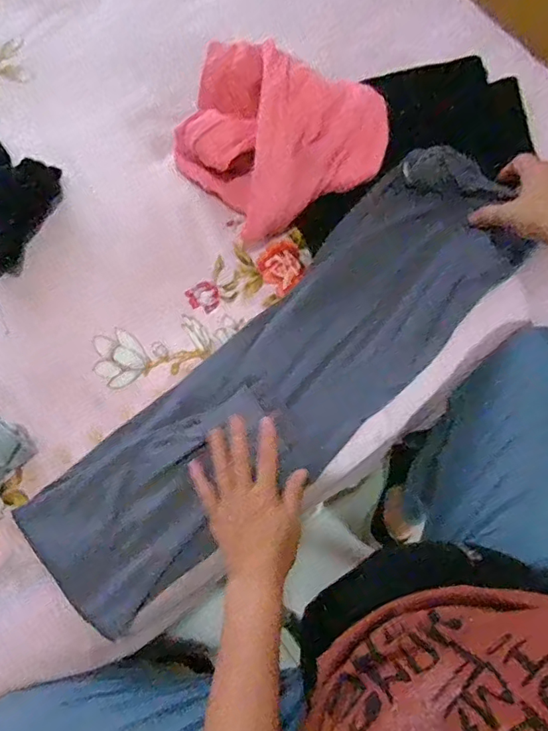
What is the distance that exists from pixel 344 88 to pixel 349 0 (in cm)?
18.5

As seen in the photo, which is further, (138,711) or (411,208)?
(411,208)

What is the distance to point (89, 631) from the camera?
50.9 cm

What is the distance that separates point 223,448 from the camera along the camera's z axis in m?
0.541

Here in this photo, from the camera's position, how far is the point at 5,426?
1.870 feet

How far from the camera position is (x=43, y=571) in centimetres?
53.1

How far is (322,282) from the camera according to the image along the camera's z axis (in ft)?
2.137

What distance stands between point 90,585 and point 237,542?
7.49 inches

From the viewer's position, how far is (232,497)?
512 mm

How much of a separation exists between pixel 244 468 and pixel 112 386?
0.686 feet

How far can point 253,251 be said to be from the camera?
26.23 inches

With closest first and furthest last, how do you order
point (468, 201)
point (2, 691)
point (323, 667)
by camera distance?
point (323, 667)
point (2, 691)
point (468, 201)

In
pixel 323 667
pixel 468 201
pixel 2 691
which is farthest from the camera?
pixel 468 201

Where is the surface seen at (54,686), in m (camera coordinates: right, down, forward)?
(-0.245, 0.358, 0.486)

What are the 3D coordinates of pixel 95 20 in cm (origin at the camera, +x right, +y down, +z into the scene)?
(-27.5, -51.6, 80.6)

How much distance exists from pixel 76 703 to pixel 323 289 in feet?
1.860

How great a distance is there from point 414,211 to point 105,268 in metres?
0.402

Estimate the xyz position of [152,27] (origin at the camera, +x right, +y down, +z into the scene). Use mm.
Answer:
(-186, -497, 796)

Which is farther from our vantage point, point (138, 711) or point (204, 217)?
point (204, 217)

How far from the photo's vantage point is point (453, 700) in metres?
0.308

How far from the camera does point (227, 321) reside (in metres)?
0.636

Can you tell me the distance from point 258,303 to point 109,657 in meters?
0.462
